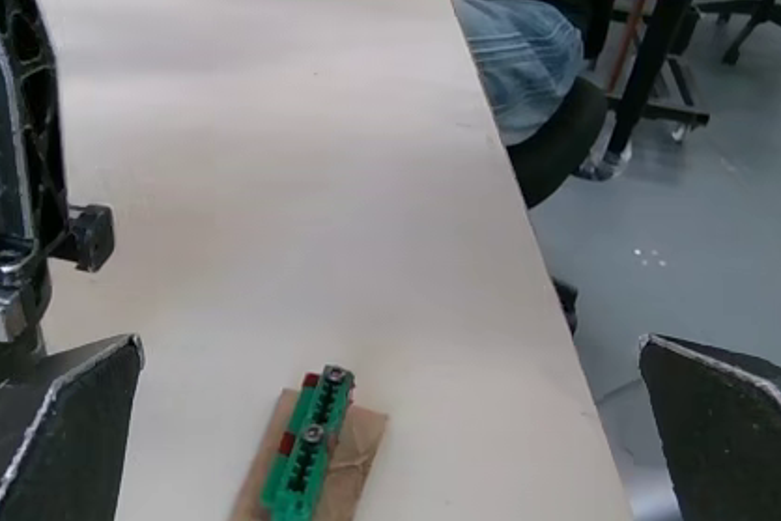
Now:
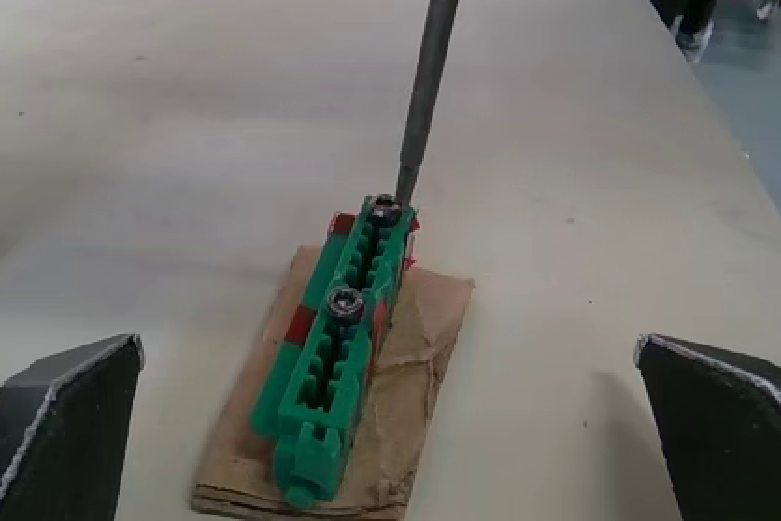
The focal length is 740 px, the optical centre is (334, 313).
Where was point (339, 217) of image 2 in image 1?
[308, 375]
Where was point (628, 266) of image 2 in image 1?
[484, 406]
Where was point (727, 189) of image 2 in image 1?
[552, 354]
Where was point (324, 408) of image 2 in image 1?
[301, 491]
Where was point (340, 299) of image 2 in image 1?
[311, 431]
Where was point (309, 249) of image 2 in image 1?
[290, 392]
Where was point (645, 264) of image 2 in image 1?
[494, 405]
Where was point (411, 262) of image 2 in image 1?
[351, 403]
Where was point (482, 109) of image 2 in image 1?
[402, 291]
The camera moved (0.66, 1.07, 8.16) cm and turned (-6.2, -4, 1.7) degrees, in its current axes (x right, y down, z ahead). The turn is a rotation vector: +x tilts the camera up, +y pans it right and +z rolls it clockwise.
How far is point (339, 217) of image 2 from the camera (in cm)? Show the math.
Match in image 1: (308, 375)
Lens distortion: small
With the camera's turn undone = (308, 375) rotated by (6.2, 4, -1.7) degrees = (360, 295)
Shift in y = 295 - 217 = 78 px
Pixels from centre = 295 - 313 = -18 px
Depth = (focal length * move down - pixels from centre * move ahead) / shift = (740 * 1.07 - (-18) * 8.16) / 78 = (791.8 - (-146.88)) / 78 = 938.68 / 78 = 12.0 cm
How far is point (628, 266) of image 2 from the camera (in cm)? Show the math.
Match in image 1: (484, 406)
Lens distortion: small
With the camera's turn undone = (484, 406) rotated by (6.2, 4, -1.7) degrees = (539, 321)
Shift in x = 539 - 628 = -89 px
Pixels from centre = 539 - 334 = 205 px
Depth = (focal length * move right - pixels from centre * move ahead) / shift = (740 * 0.66 - 205 * 8.16) / (-89) = (488.4 - 1672.8) / (-89) = -1184.4 / (-89) = 13.3 cm
